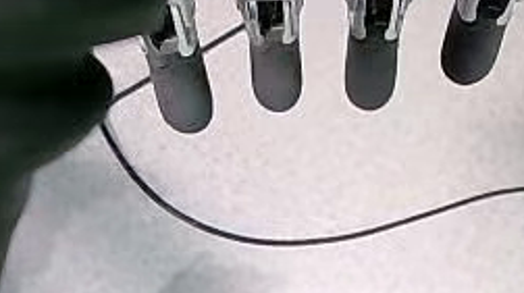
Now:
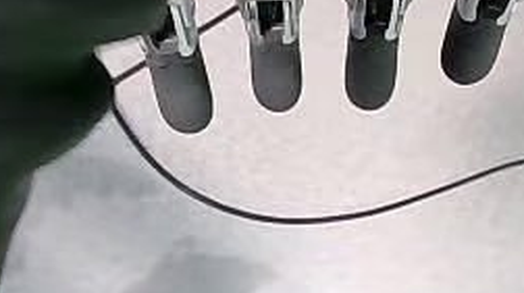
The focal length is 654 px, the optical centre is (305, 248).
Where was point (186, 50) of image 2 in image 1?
on the gripper
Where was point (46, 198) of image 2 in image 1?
[32, 209]
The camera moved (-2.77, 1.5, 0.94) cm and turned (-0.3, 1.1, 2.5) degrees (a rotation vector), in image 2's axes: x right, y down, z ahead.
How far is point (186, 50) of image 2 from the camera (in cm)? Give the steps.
Same point in image 1: it moves with the camera, so can't triangulate
Estimated depth ≈ 15.7 cm
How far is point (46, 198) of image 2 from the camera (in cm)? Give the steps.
Same point in image 1: (32, 209)
Lens distortion: small
Corrected for the turn = (32, 209) rotated by (0.3, -1.1, -2.5) degrees = (16, 218)
Disparity in x = 16 - 46 = -30 px
Pixels from centre = 16 - 305 = -289 px
Depth = (focal length · move right - pixels from centre · move ahead) / disparity = (654 · (-2.77) - (-289) · 0.94) / (-30) = (-1811.58 - (-271.66)) / (-30) = -1539.92 / (-30) = 51.3 cm
